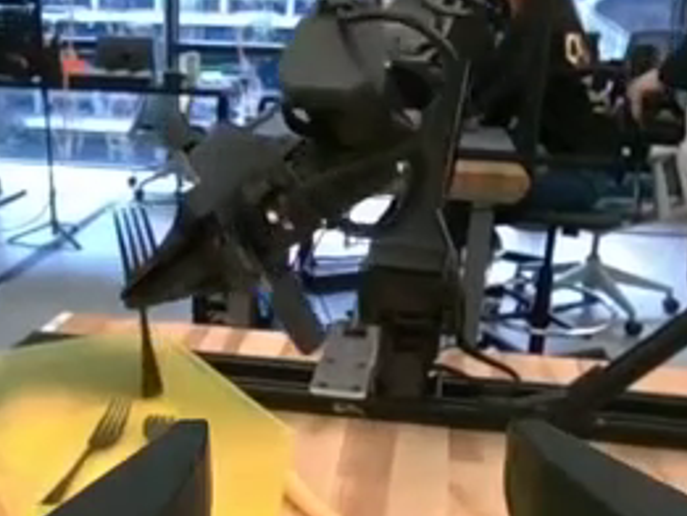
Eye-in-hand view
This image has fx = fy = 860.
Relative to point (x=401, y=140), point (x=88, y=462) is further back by 0.12 m.
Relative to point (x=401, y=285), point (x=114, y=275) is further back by 2.86 m.
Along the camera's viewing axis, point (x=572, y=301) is 3.29 m out.
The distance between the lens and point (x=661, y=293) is 3.37 m.
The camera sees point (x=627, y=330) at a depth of 3.00 m.
